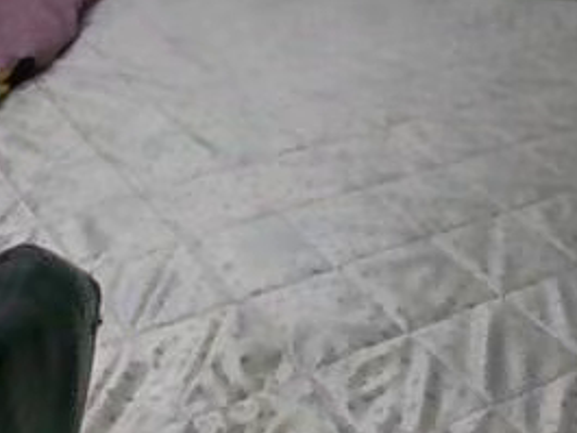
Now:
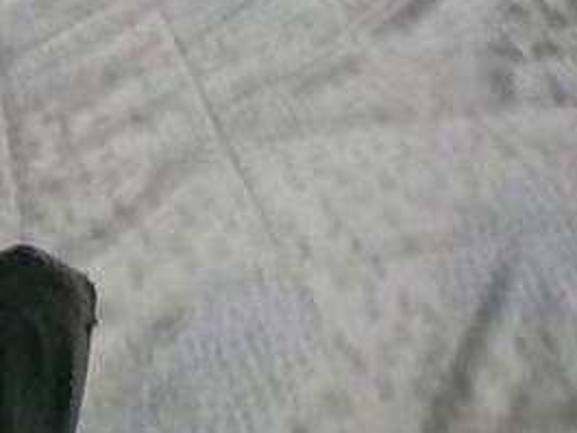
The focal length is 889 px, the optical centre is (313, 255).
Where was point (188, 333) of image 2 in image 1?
out of view
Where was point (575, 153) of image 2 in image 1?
out of view
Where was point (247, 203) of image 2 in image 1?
out of view
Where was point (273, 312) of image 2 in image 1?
out of view
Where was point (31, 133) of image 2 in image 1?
out of view
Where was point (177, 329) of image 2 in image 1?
out of view
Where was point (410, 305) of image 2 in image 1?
out of view
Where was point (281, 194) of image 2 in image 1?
out of view
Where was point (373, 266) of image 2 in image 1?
out of view
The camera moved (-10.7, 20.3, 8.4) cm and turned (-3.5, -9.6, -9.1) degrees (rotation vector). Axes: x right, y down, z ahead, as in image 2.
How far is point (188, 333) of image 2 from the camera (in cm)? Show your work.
Match in image 1: out of view, so can't triangulate
Depth by eye ≈ 32.1 cm
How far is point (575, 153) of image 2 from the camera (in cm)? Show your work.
Match in image 1: out of view, so can't triangulate
Depth by eye ≈ 42.3 cm
